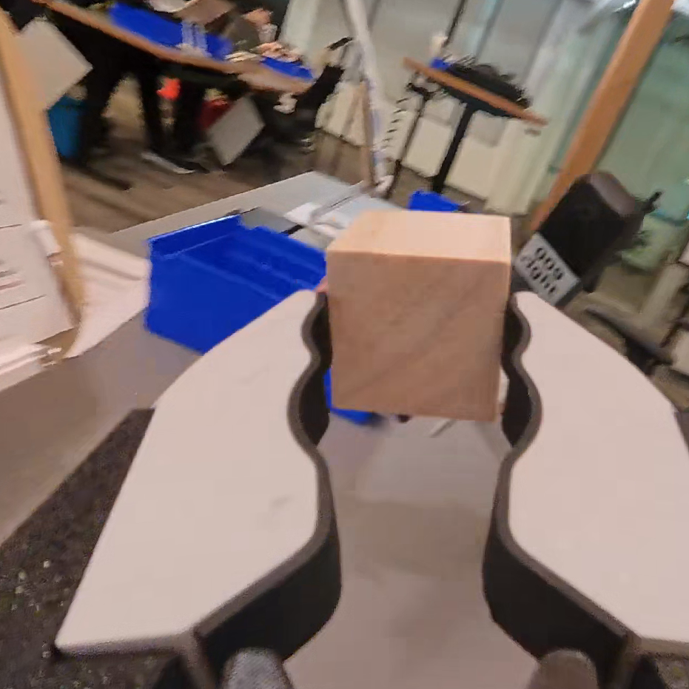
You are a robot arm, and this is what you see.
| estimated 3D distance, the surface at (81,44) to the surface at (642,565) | 3.84m |
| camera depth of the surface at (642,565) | 0.06m |
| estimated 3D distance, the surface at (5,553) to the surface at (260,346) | 0.05m |
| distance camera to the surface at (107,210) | 3.03m |
